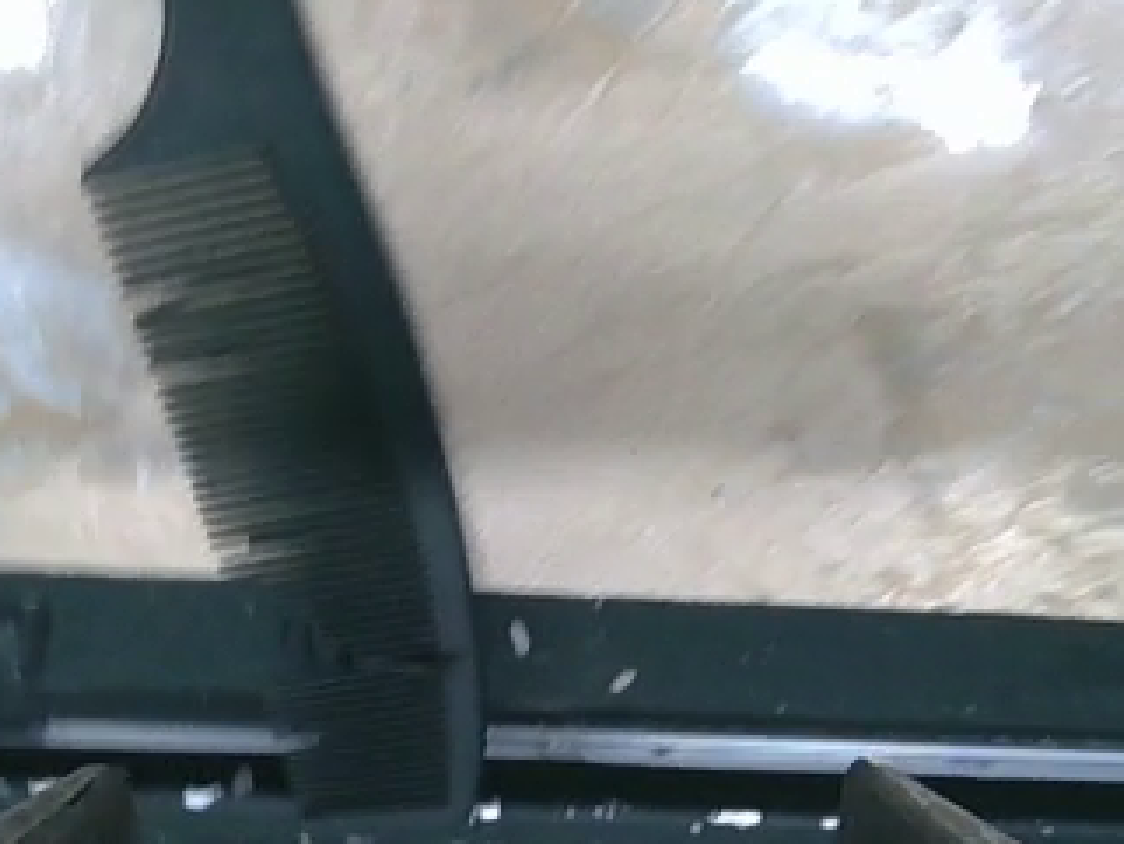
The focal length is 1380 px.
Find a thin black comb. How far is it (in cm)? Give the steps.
Pixel: (229, 197)
Edges: (140, 335), (386, 254)
Size in the image = sqrt((386 - 140)**2 + (335 - 254)**2) = 259 px
Physical size ~ 3.5 cm
Distance = focal length * physical size / size in the image = 1380 * 3.5 / 259 = 18.6 cm
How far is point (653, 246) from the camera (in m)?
0.178
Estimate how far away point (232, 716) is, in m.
0.222
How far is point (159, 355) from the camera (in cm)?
18.5
